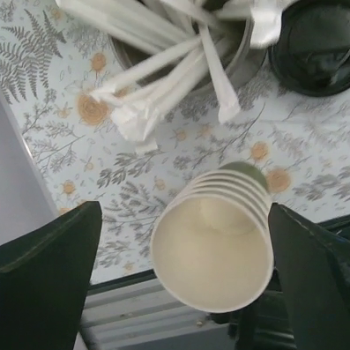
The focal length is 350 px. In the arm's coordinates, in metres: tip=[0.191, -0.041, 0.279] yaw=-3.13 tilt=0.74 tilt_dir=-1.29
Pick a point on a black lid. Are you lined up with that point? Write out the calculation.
Black lid: at (323, 41)
Where the gripper would land if it went straight down: (242, 148)
Error right in the image ≈ 0.075 m
Error up in the image ≈ 0.105 m
Image right, in the arm's axes = (cos(yaw), sin(yaw)) = (cos(-3.13), sin(-3.13)) = (-1.000, -0.012)
Image up, in the arm's axes = (-sin(yaw), cos(yaw)) = (0.012, -1.000)
Move = error right × image right + error up × image up = 0.075 × (-1.000, -0.012) + 0.105 × (0.012, -1.000) = (-0.074, -0.106) m
New position = tip + move = (0.191, -0.041) + (-0.074, -0.106) = (0.117, -0.147) m
Length of the move = √((-0.074)² + (-0.106)²) = 0.129 m
Lined up (within 0.02 m)? 0.129 ≥ 0.02, so no
